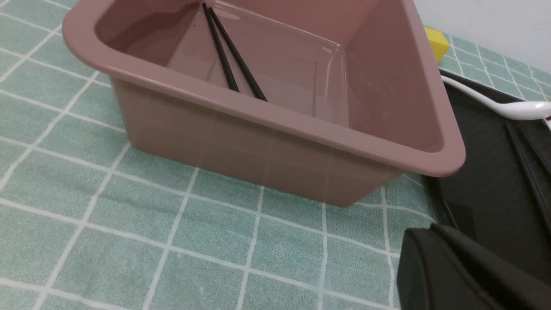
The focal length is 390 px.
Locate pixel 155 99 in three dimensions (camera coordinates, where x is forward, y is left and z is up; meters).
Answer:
(0.218, 0.068, 0.034)

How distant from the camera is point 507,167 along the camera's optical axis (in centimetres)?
40.9

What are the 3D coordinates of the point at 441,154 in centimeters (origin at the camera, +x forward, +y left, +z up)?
(22.9, -9.6, 0.3)

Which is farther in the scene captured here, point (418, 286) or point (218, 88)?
point (218, 88)

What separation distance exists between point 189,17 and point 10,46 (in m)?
0.162

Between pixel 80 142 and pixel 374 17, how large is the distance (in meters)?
0.314

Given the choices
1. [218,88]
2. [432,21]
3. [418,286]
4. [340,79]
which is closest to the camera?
[418,286]

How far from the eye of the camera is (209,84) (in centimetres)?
20.3

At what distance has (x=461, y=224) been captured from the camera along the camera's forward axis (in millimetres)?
328

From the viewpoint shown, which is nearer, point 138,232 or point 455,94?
point 138,232

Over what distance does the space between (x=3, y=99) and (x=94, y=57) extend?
0.415 feet

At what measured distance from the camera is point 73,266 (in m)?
0.211

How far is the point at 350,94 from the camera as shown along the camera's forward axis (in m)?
0.403

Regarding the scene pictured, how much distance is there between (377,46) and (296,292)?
0.253m

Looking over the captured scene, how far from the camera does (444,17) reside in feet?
2.035

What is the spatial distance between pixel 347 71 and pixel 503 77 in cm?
32.4

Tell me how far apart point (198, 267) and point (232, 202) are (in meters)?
0.056

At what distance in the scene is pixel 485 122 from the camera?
457 millimetres

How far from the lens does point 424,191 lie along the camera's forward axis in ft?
1.166

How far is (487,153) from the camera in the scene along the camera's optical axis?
0.414 meters

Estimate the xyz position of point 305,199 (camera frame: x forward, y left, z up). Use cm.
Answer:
(29.8, -2.2, -3.1)

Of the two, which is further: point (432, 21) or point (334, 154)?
point (432, 21)

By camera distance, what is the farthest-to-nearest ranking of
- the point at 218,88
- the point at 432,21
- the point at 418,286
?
the point at 432,21 → the point at 218,88 → the point at 418,286
